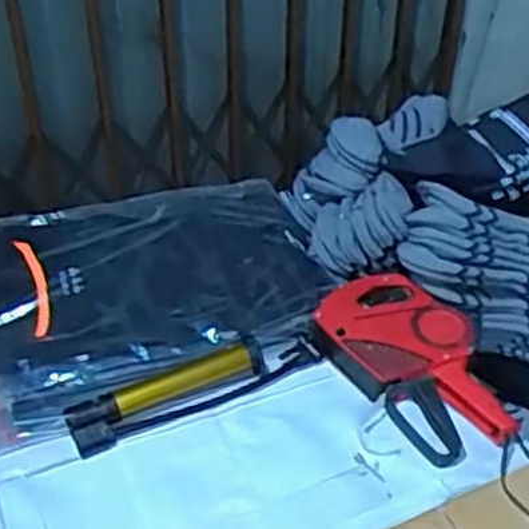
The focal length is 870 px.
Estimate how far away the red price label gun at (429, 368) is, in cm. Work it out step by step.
Endpoints: (343, 284), (502, 445)
Real size ≈ 22.4 cm
Size in the image = √((502 - 343)² + (445 - 284)²) = 226 px
Depth = focal length × real size / size in the image = 870 × 22.4 / 226 = 86.2 cm
